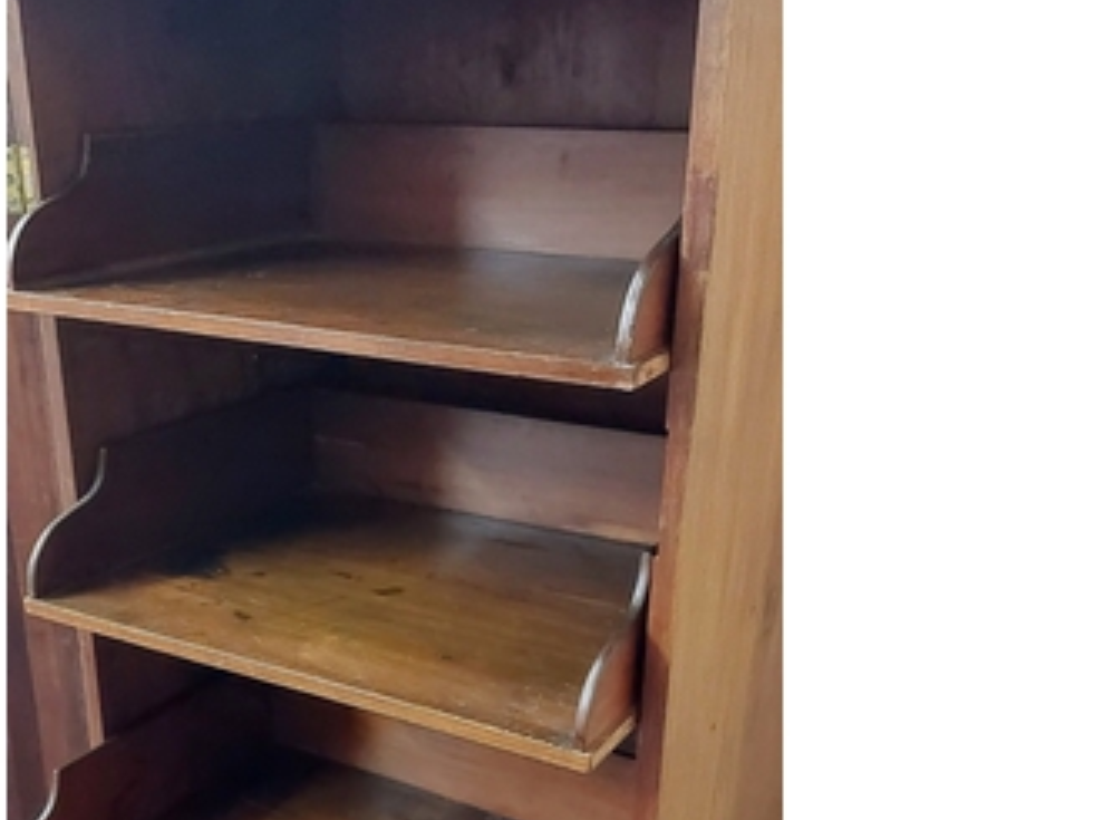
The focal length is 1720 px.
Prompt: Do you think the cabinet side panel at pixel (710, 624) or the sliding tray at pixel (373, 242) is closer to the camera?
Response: cabinet side panel

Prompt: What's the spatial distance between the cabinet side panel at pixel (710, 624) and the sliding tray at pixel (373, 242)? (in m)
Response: 0.545

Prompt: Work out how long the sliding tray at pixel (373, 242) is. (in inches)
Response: 24.1

